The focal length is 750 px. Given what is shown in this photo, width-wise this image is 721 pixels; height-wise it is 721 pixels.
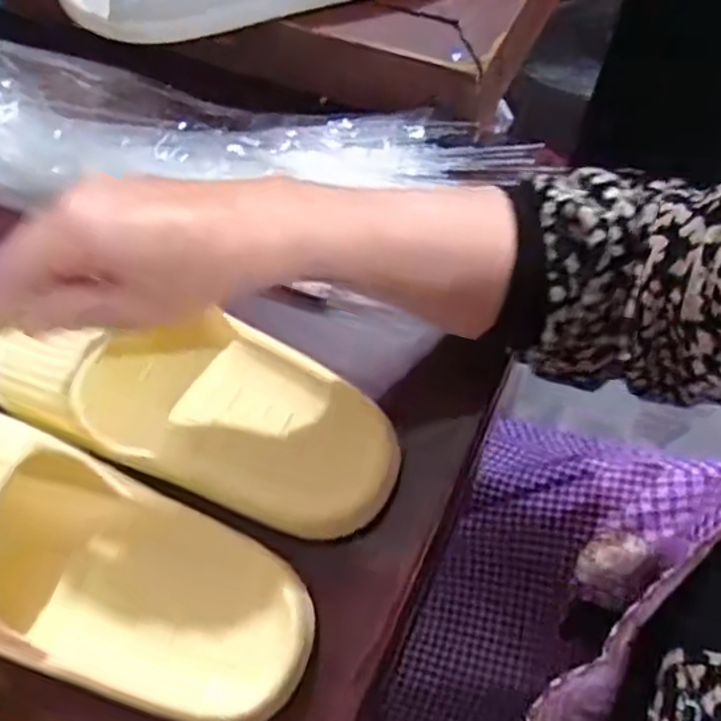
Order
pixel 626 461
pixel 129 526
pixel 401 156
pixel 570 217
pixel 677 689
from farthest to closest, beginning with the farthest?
pixel 626 461
pixel 401 156
pixel 129 526
pixel 570 217
pixel 677 689

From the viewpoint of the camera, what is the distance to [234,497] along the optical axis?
40.6 cm

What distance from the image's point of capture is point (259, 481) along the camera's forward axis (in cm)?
40.8

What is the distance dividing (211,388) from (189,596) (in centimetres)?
10.9

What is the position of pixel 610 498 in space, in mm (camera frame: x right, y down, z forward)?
(187, 102, 600)

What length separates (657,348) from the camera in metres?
0.370

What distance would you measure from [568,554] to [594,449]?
0.283 feet

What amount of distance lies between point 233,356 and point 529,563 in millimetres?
319

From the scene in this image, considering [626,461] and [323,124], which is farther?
[626,461]

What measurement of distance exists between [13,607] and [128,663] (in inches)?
3.14

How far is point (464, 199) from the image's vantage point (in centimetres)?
35.9

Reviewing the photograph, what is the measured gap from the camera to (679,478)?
0.573 m

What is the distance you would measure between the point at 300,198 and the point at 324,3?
0.211 metres

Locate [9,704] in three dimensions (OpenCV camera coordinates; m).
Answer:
(-0.179, 0.174, 0.389)

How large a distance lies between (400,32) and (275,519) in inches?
11.83

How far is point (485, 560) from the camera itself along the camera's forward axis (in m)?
0.623

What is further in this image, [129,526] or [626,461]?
[626,461]

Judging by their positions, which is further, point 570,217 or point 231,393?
point 231,393

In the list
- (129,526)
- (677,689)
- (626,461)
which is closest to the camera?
(677,689)

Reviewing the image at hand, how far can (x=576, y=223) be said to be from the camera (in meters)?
0.353

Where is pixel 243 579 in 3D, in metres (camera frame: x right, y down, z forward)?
(-0.059, 0.108, 0.382)

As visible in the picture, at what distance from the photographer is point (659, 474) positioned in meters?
0.585

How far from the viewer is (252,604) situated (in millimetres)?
375
